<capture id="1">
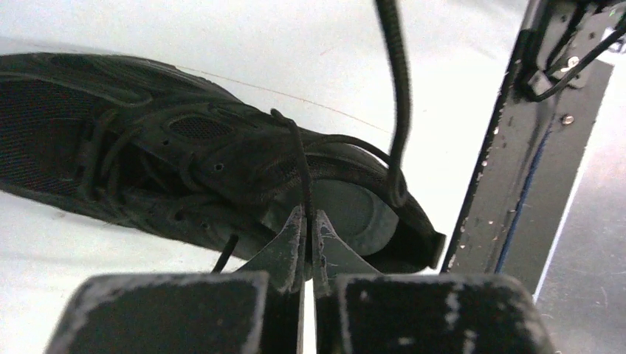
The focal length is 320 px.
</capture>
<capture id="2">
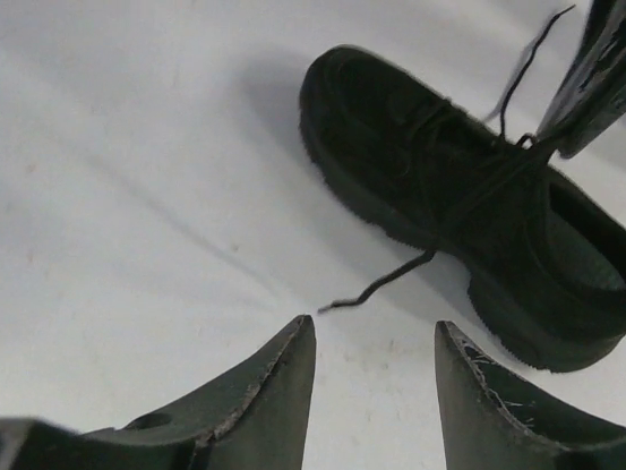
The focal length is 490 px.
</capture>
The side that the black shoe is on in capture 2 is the right.
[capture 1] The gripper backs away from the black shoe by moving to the right.
